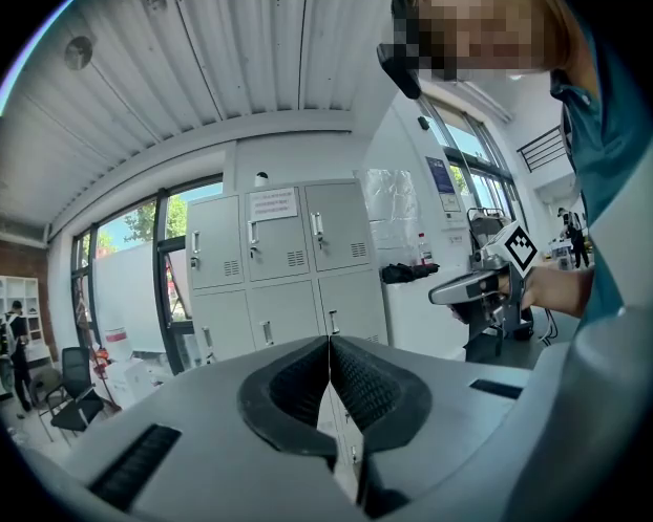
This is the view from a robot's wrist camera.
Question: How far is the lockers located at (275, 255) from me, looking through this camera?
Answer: 69.7 cm.

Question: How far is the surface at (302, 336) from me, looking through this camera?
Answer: 67.3 cm.

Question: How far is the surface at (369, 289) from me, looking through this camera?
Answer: 74.0 cm.

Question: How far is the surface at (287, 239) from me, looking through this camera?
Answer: 71.1 cm.

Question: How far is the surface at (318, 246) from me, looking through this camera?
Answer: 72.9 cm.

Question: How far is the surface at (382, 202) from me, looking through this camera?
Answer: 88.5 cm.

